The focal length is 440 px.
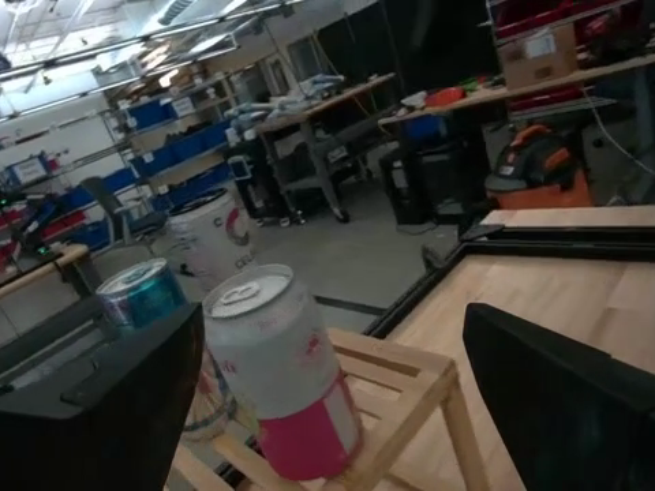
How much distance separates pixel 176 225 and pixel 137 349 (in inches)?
11.50

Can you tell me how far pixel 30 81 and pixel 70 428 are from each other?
5812mm

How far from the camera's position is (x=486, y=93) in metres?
2.836

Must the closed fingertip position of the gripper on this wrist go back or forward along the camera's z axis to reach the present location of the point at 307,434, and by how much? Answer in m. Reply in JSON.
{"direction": "forward", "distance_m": 0.136}

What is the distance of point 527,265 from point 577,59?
2390 mm

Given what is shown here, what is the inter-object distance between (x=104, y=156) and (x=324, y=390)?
5.367 m

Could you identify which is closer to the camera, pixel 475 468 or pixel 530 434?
pixel 530 434

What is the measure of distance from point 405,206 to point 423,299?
8.960ft

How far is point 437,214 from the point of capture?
10.612ft

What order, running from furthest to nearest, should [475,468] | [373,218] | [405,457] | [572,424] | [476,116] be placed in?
[373,218] → [476,116] → [405,457] → [475,468] → [572,424]

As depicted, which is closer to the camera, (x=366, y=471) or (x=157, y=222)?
(x=366, y=471)

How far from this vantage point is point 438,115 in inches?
120.70

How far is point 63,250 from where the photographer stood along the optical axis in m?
2.490

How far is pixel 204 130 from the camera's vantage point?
5.145 m

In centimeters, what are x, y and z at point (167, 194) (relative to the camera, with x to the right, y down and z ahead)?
(-184.6, -58.8, 498.3)

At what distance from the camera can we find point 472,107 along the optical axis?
3049mm

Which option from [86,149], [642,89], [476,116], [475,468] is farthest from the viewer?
[86,149]

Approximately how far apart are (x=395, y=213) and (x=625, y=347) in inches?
118.64

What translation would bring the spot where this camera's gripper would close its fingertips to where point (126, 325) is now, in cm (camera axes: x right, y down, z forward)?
(-14.0, 3.4, 18.0)

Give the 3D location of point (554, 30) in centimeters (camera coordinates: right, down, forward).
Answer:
(122.9, -116.6, 245.5)

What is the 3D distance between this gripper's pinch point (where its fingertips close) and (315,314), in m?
0.141

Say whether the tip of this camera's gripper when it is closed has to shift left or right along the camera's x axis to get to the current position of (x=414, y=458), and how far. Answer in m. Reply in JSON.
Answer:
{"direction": "right", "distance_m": 0.086}

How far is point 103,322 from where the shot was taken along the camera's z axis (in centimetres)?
252.1

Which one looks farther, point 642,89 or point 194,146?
point 194,146

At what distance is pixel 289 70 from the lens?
4995 mm

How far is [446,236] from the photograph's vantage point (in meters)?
3.011

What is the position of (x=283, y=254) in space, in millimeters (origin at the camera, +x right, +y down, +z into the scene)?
(-371, 74, 3644)
